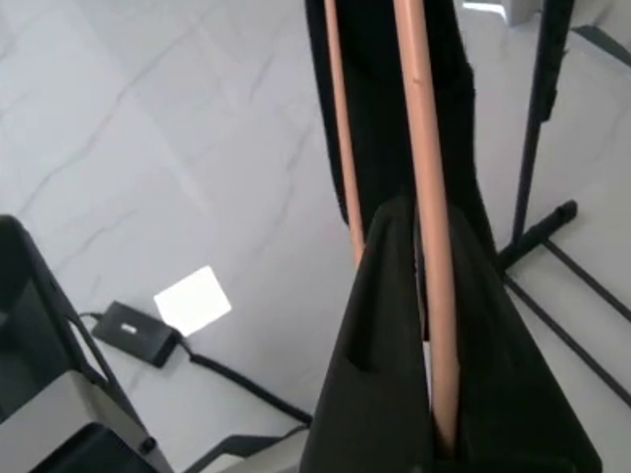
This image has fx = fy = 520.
In this image, which is closer: the surface at column 265, row 380 or the surface at column 44, row 13?
Options: the surface at column 265, row 380 | the surface at column 44, row 13
the surface at column 265, row 380
From this vantage point, how far off is the surface at column 218, row 184?
Options: 2.25 m | 1.58 m
1.58 m
What's the camera depth reading for the surface at column 96, row 91?
Options: 1.93 m | 1.17 m
1.93 m
Would you say the surface at column 236, row 65 sits under 0.78 m away from the camera?
Options: No | Yes
No
Which is further into the scene, the surface at column 309, row 110 or the surface at column 65, row 54?
Options: the surface at column 65, row 54 | the surface at column 309, row 110
the surface at column 65, row 54
So how far is the surface at column 265, row 380 from the surface at column 218, row 184?
Options: 0.38 m | 0.62 m | 0.14 m | 0.23 m
0.62 m
Estimate the distance that separates the surface at column 309, row 110 and the surface at column 44, row 13.
Options: 1.40 m | 2.36 m
1.40 m
Checking: how far is the surface at column 96, row 91 from the surface at column 65, row 54?
Options: 0.31 m | 0.16 m
0.31 m
